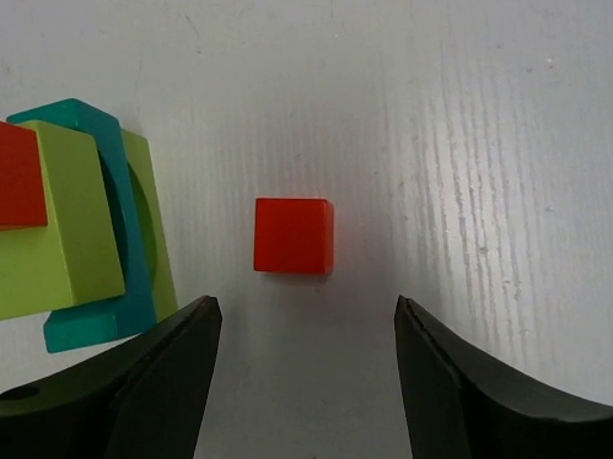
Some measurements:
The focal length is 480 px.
Prompt: Figure out the depth difference between pixel (289,194) and the closer loose red cube located at (294,235)
Response: Approximately 2.5 centimeters

Prompt: Give me the range from the camera to the tower located at (75,231).
Response: Approximately 13.3 centimeters

Prompt: Can you estimate how far pixel (576,384) is from the tower located at (75,231)?
Response: Approximately 17.2 centimeters

Prompt: What distance is pixel (489,210) from the camera at?
Response: Approximately 17.3 centimeters

Prompt: Let me know the depth of pixel (246,160).
Response: Approximately 19.1 centimeters

